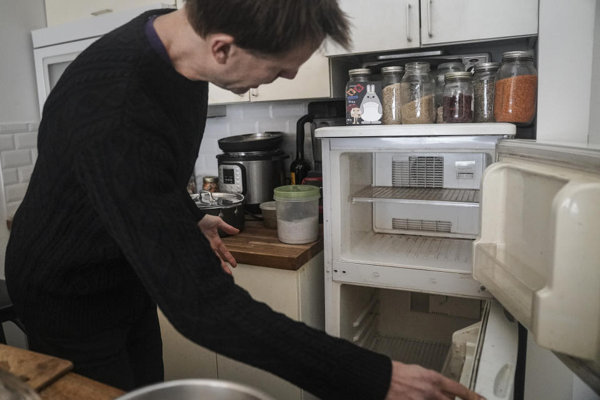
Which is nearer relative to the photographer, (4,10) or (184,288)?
(184,288)

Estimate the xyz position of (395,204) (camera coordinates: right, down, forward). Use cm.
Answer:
(38, 2, 179)

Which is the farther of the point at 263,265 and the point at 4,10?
the point at 4,10

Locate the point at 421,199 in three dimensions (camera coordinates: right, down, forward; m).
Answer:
(0.40, 0.00, 1.49)

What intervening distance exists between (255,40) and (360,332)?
1468 mm

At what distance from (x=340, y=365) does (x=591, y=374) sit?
35 cm

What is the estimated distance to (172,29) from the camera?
0.73 meters

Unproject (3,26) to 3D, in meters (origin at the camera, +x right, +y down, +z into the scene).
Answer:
(-1.50, -0.88, 2.27)

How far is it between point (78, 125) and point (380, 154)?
1297 millimetres

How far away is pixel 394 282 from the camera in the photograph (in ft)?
4.99

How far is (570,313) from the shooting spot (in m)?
0.61

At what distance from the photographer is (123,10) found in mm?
2062

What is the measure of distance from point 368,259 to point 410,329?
2.05 feet

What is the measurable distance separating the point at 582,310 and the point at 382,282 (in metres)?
0.94

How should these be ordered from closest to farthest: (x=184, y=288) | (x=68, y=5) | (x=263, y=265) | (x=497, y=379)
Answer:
1. (x=184, y=288)
2. (x=497, y=379)
3. (x=263, y=265)
4. (x=68, y=5)

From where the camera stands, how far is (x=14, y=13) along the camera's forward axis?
7.55 feet

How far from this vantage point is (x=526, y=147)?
36.1 inches

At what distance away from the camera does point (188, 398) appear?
0.67m

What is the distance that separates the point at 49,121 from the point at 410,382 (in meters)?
0.70

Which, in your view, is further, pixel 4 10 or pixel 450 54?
pixel 4 10

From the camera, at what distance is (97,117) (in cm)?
63

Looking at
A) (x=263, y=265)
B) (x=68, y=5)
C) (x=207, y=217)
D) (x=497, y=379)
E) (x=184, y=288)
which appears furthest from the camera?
(x=68, y=5)

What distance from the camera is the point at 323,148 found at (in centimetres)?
151
